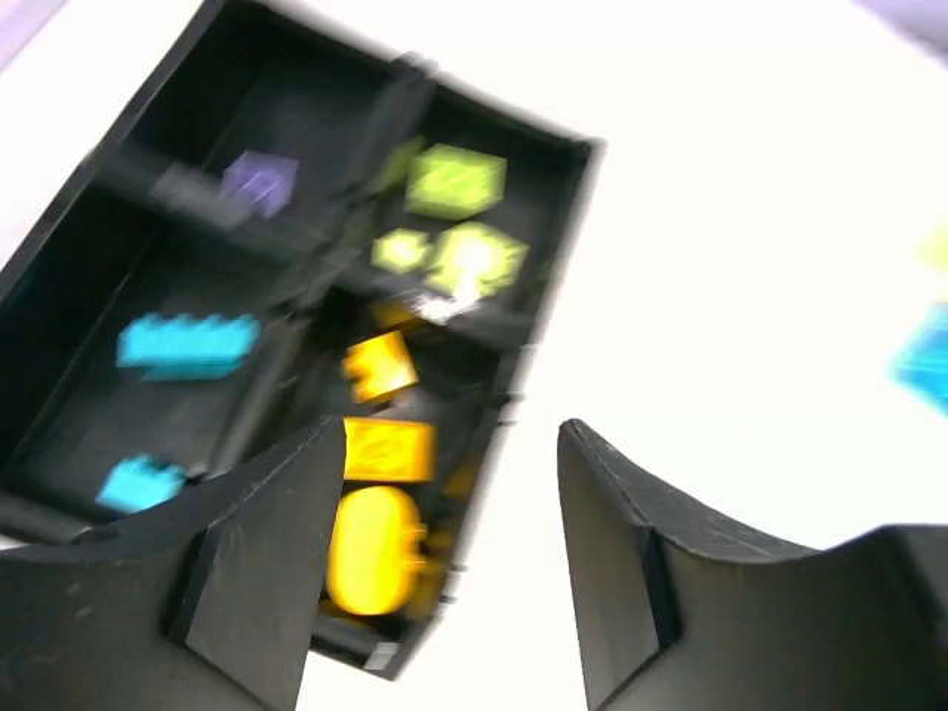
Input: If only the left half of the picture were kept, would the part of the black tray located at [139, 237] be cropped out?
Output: no
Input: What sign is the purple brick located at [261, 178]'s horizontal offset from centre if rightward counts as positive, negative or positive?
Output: negative
